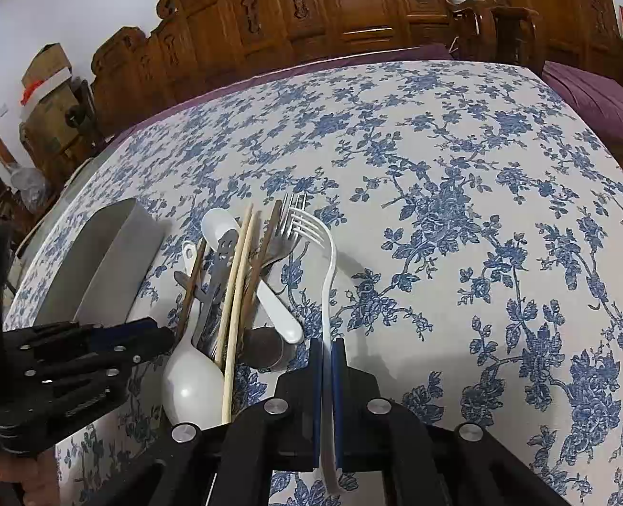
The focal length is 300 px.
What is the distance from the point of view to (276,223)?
0.242m

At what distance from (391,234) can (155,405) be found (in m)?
0.221

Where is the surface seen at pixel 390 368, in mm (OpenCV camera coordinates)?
(44, 65, 152)

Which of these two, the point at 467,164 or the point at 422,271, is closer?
the point at 422,271

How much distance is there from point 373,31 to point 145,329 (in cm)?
121.9

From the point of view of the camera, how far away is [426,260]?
0.190 metres

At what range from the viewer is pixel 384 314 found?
175mm

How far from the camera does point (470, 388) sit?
0.427 feet

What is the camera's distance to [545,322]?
13.4cm

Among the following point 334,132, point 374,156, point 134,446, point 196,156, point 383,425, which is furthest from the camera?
point 196,156

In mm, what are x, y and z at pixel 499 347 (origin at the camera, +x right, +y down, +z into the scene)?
(108, 53, 138)

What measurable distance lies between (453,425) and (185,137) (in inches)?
23.30

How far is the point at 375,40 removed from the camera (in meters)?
0.917

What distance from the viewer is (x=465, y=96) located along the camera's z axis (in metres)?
0.330

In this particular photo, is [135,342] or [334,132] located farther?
[334,132]

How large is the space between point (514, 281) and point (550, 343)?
0.048 meters

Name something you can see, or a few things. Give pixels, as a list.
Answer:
- white fork (326,297)

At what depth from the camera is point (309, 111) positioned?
39.8cm
